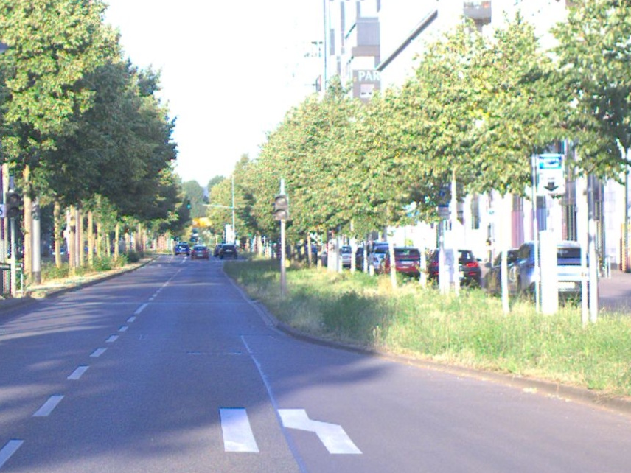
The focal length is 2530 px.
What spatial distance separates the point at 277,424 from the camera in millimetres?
22680

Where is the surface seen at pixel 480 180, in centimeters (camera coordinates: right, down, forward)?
(381, -130, 5840)

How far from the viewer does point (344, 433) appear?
21.8 metres

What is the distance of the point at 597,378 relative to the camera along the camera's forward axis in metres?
27.3

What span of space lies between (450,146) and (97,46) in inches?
783

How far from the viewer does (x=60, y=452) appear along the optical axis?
1936 cm

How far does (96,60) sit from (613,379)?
49822 mm

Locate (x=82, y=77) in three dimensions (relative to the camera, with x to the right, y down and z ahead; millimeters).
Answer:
(-6925, -4692, 74723)

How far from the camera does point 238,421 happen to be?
75.8ft

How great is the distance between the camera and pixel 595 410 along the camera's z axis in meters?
25.1

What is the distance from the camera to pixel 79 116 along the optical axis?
2956 inches

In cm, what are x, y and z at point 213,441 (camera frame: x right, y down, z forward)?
(-84, 168, 2073)

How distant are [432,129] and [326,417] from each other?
3387cm

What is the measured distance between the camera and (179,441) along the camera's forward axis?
67.9 feet

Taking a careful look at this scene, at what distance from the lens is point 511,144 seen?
48598 millimetres
